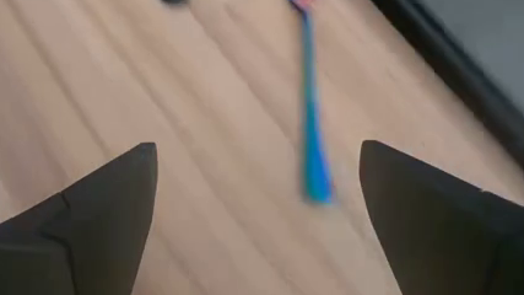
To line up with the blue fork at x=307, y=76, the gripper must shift right.
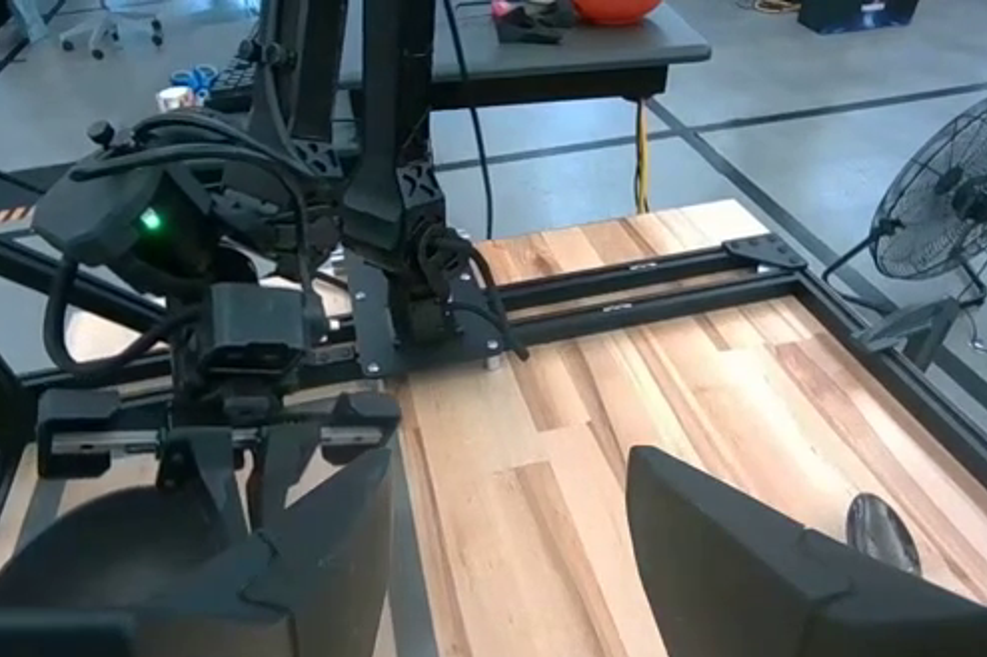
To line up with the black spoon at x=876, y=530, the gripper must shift right.
